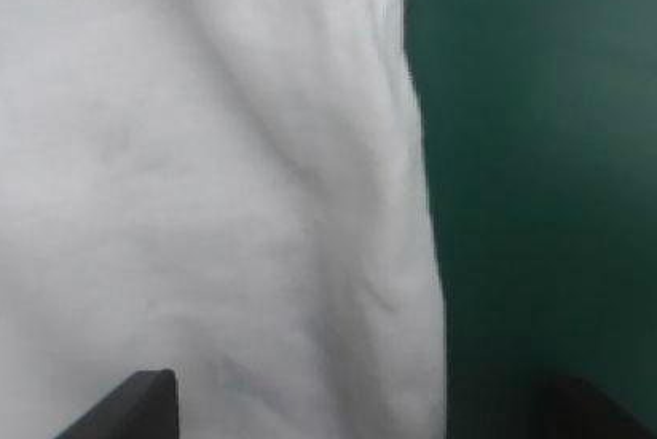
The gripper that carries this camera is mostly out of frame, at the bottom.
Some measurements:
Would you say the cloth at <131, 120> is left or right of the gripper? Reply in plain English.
For the cloth at <131, 120>, it's left.
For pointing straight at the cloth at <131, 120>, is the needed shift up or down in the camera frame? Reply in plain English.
Up in the wrist-cam view.
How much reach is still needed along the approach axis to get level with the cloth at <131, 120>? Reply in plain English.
Still 0.011 m.
